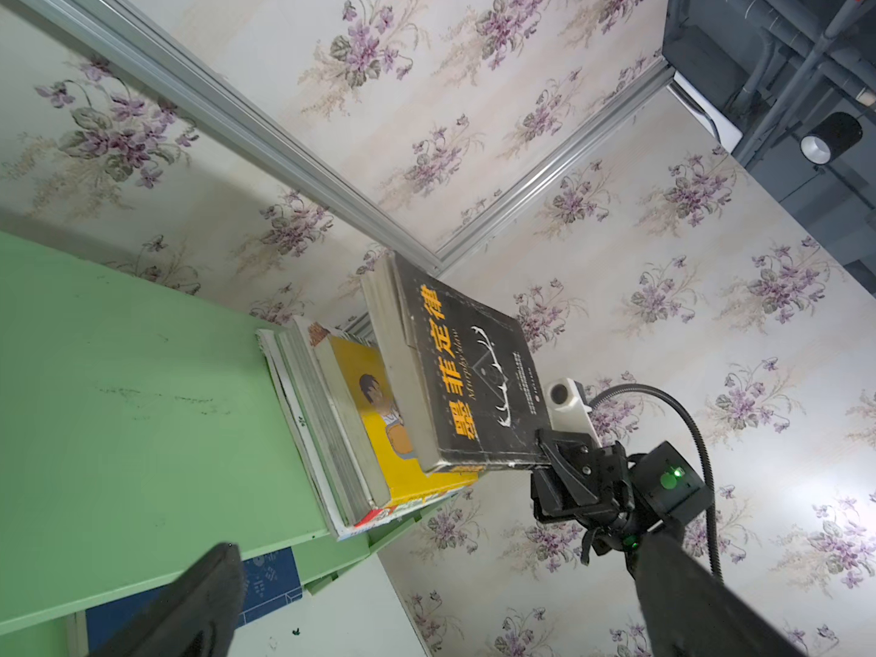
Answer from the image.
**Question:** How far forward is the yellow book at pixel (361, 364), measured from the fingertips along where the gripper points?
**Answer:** 10.5 in

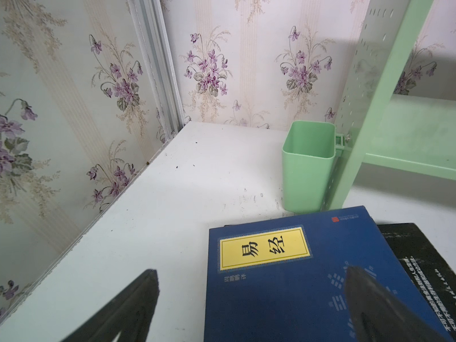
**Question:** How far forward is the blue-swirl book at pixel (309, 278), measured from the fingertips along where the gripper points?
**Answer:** 2.3 in

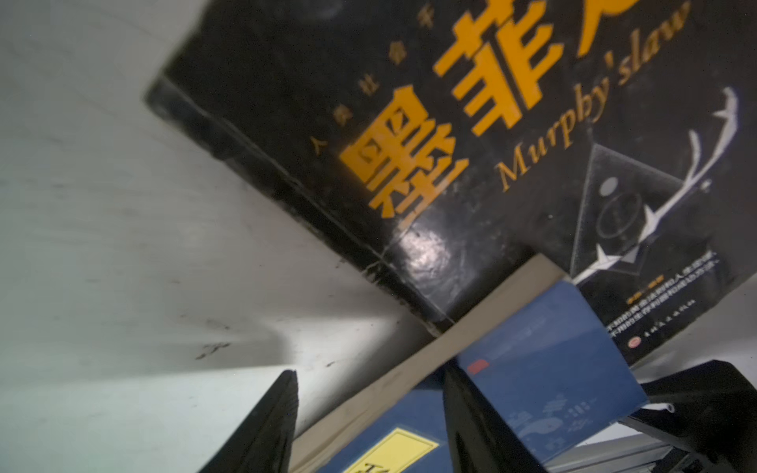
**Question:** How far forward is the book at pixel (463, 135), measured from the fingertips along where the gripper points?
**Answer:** 0.3 in

